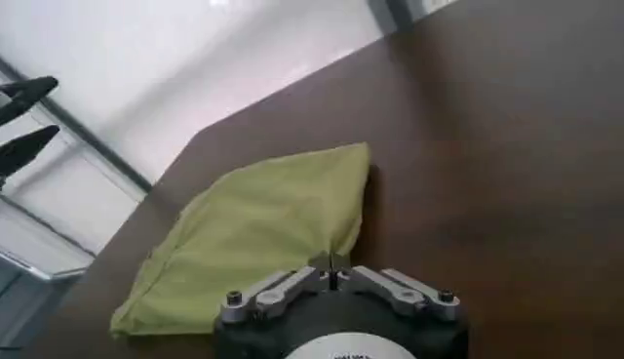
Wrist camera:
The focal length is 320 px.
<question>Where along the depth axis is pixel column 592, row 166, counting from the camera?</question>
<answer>I'd estimate 20.7 cm.</answer>
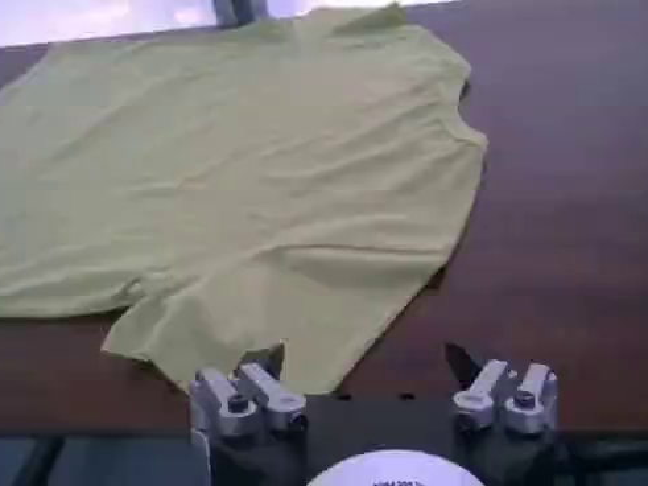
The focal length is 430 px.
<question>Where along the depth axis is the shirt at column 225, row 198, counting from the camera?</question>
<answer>I'd estimate 39.6 cm.</answer>
